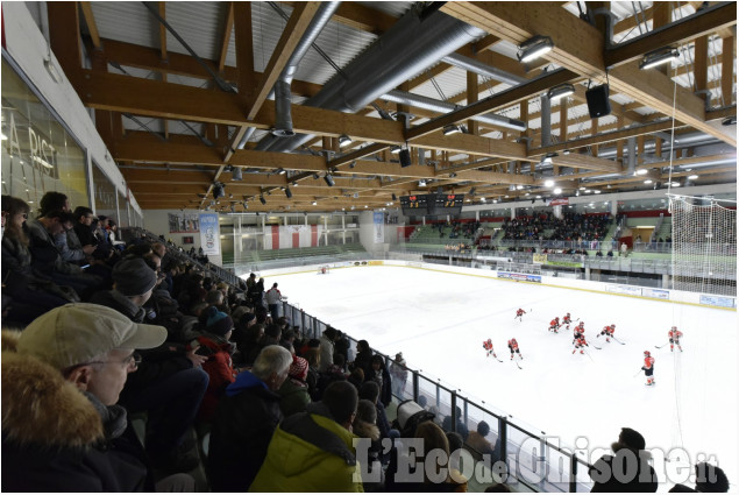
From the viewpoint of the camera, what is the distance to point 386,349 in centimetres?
1059

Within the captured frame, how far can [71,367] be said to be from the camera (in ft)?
3.44

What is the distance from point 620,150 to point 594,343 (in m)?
5.87

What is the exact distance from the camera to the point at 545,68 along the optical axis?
571cm

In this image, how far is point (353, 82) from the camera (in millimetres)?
4285

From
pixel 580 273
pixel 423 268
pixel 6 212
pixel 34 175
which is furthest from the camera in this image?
pixel 423 268

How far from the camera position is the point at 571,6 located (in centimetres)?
455

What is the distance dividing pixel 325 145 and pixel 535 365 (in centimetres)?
801

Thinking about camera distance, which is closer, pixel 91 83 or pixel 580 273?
pixel 91 83

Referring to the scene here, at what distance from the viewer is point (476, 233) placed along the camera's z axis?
3192 centimetres

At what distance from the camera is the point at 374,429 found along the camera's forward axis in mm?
2354

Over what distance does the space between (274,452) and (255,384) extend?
0.43 metres

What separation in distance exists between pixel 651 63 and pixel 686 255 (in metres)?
13.4

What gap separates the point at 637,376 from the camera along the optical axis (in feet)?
27.3

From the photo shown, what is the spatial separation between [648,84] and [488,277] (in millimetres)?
19488

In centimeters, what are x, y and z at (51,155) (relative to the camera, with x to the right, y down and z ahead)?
(-298, -86, 315)

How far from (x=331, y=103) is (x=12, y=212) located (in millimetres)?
4027

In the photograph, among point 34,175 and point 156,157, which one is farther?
point 156,157

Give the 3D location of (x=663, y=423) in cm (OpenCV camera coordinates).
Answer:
(562, 335, 641)

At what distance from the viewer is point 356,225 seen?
3903 centimetres

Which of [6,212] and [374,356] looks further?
[374,356]

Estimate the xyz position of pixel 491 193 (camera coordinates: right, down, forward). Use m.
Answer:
(7.83, -3.43, 21.50)

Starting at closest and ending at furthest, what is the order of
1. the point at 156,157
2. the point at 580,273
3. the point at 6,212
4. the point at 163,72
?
1. the point at 6,212
2. the point at 163,72
3. the point at 156,157
4. the point at 580,273
